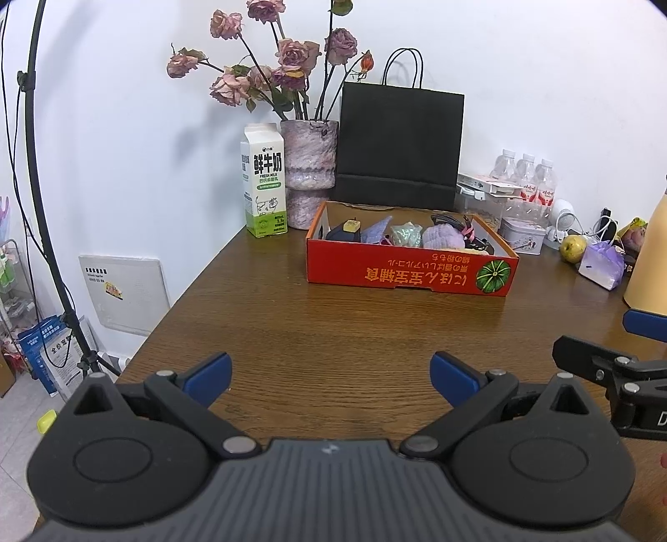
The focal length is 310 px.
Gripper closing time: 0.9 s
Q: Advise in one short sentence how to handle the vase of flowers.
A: Grip the vase firmly around its body and keep it upright so the flowers don't tip out.
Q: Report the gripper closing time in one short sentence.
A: The gripper closing time is 0.9 s.
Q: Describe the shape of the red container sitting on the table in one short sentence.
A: It is a shallow, open-topped rectangular box.
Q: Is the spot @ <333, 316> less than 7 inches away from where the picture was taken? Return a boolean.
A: False
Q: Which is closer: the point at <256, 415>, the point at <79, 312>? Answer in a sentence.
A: Of the point at <256, 415> and the point at <79, 312>, the lower depth value goes to the point at <256, 415>.
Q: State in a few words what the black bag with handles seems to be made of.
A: Stiff black paper
